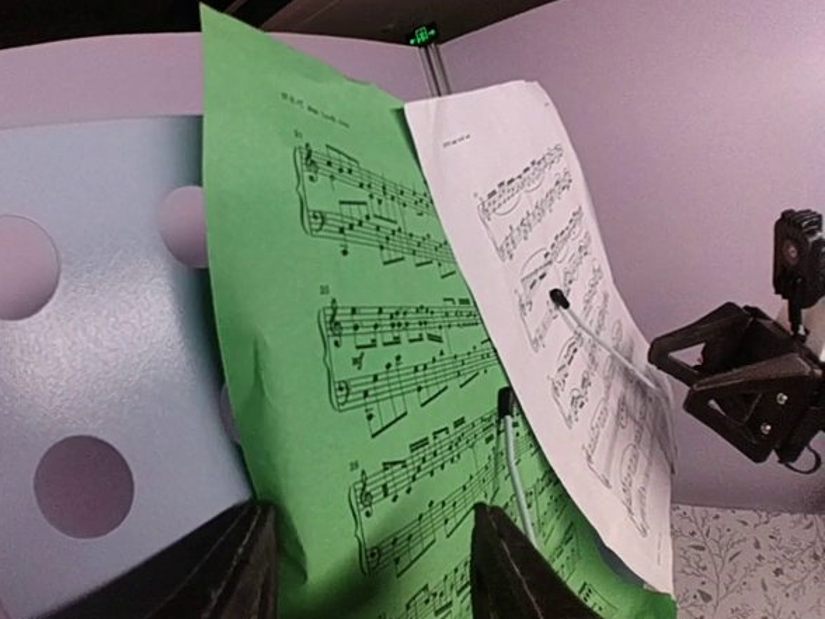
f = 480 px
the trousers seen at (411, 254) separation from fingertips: Not in frame
